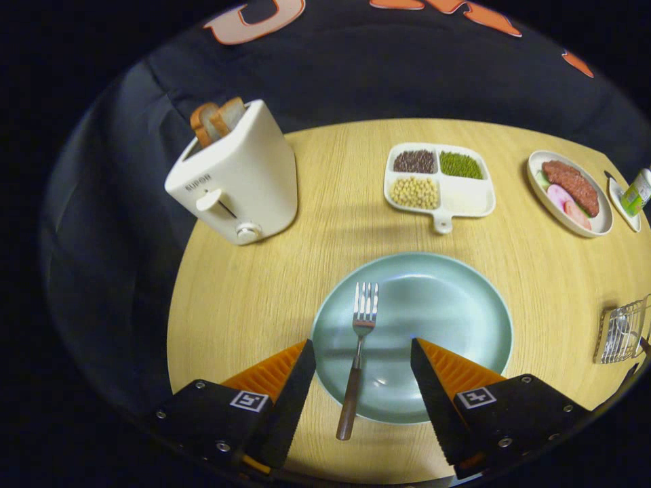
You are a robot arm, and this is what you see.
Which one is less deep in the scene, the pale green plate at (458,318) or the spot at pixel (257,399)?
The spot at pixel (257,399)

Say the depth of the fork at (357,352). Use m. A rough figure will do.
About 0.19 m

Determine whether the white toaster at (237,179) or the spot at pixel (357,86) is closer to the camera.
The white toaster at (237,179)

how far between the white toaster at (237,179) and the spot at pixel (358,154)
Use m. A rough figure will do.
About 0.25 m

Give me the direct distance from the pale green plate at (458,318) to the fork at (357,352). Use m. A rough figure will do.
About 0.12 m

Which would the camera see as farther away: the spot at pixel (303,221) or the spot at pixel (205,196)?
The spot at pixel (303,221)

